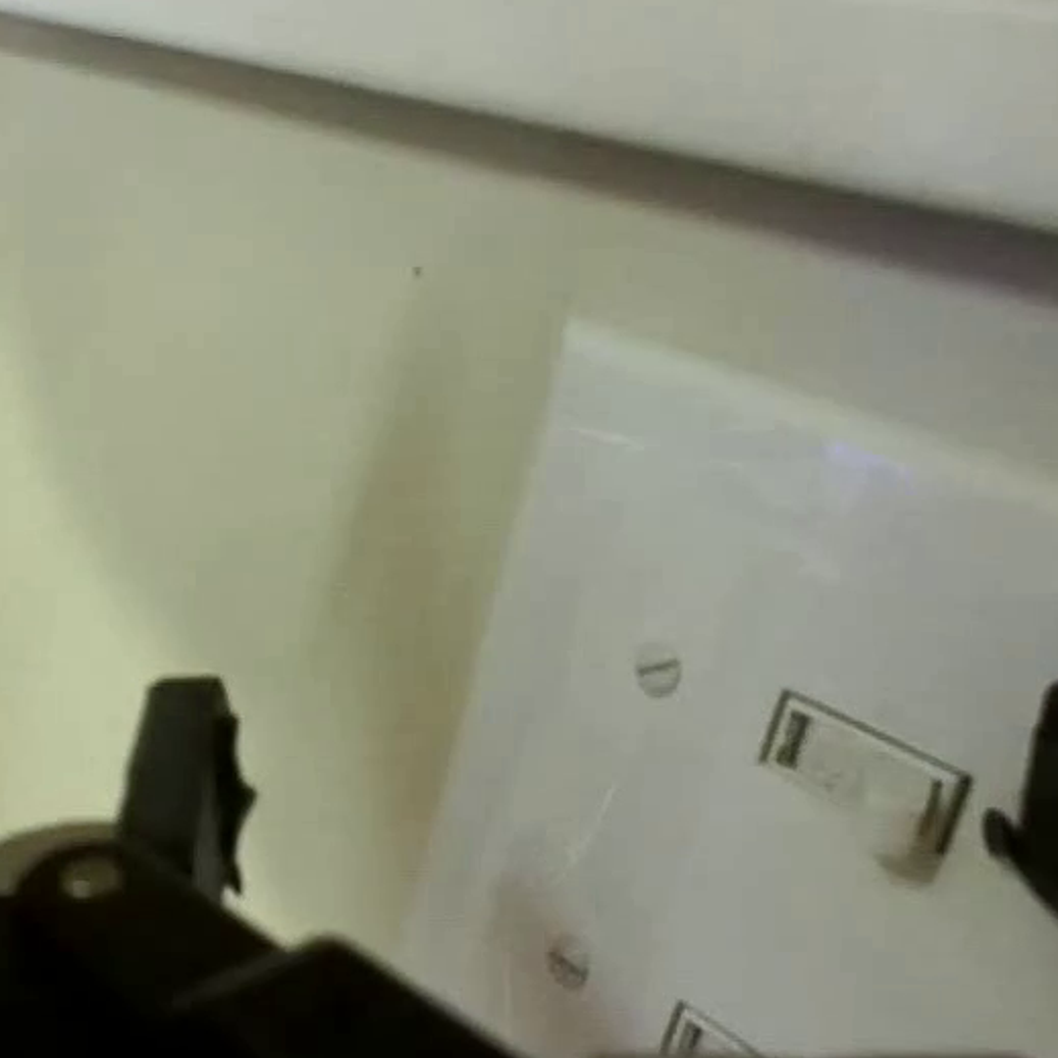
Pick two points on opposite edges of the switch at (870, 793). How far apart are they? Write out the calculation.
Real size ≈ 2.5 cm
Opposite edges: (762, 740), (953, 833)
Size in pixels = √((953 - 762)² + (833 - 740)²) = 212 px
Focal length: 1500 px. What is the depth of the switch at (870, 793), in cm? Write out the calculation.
Depth = focal length · real size / size in pixels = 1500 · 2.5 / 212 = 17.7 cm
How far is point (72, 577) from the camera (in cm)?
30.3
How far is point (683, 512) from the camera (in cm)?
19.5
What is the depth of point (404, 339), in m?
0.231
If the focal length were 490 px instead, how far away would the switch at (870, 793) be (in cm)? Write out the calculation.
Depth = focal length · real size / size in pixels = 490 · 2.5 / 212 = 5.8 cm
